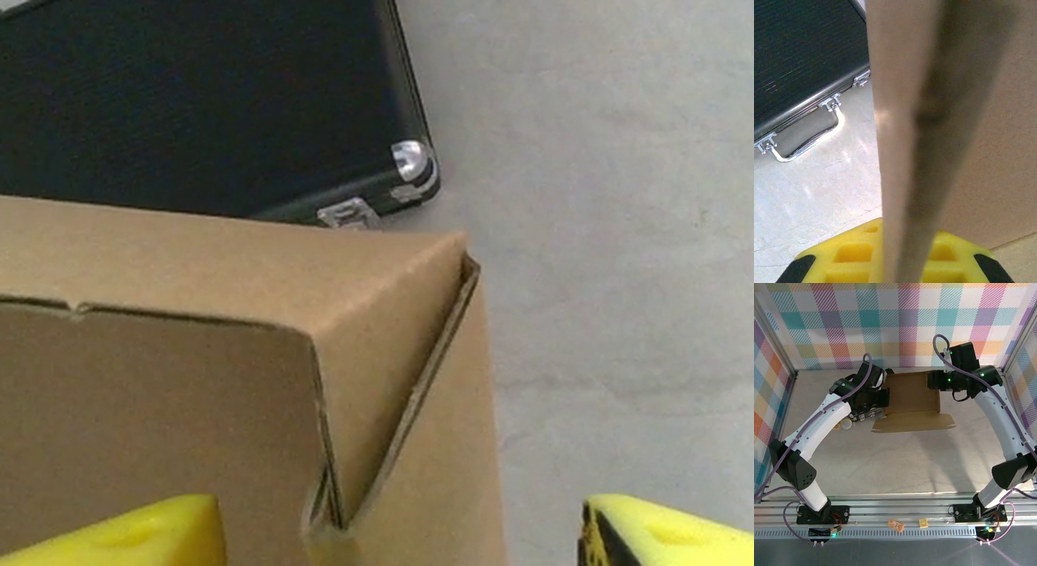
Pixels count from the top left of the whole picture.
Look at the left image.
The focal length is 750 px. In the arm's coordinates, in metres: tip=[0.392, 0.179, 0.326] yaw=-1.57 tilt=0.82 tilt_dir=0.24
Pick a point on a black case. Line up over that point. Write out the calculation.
Black case: pixel (172, 80)
Going straight down, the gripper lands at: (549, 512)
Offset right in the picture ≈ -0.195 m
Offset up in the picture ≈ 0.240 m
Picture right, in the arm's axes = (cos(yaw), sin(yaw)) = (cos(-1.57), sin(-1.57)) = (0.001, -1.000)
Picture up, in the arm's axes = (-sin(yaw), cos(yaw)) = (1.000, 0.001)
Move = offset right · picture right + offset up · picture up = -0.195 · (0.001, -1.000) + 0.240 · (1.000, 0.001) = (0.240, 0.195) m
New position = tip + move = (0.392, 0.179) + (0.240, 0.195) = (0.632, 0.374) m
Distance to move = √(0.240² + 0.195²) = 0.309 m
Lined up before moving (within 0.02 m)? 0.309 ≥ 0.02, so no
